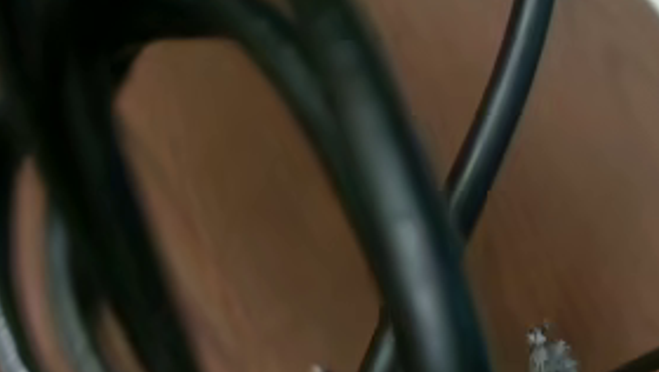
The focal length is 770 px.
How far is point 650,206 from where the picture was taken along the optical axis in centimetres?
59.0

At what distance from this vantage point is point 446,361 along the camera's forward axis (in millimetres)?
71

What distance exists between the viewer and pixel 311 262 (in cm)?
50.0

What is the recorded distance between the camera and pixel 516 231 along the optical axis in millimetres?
547

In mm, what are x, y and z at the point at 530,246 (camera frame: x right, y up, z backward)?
(147, -44, -542)

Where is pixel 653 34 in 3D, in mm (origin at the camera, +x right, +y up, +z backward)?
(330, 156, -732)

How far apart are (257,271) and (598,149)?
30.9 centimetres

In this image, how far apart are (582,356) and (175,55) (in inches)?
14.07

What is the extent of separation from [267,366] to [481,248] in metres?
0.171

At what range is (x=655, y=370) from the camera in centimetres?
50.0

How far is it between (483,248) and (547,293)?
0.055 meters

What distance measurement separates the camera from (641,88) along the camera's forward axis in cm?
67.6

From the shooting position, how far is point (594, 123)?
2.083ft

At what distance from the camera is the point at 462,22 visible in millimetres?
673

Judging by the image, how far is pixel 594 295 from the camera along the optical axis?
1.730 feet

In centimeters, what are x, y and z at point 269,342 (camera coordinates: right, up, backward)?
(-3.2, -9.1, -46.3)
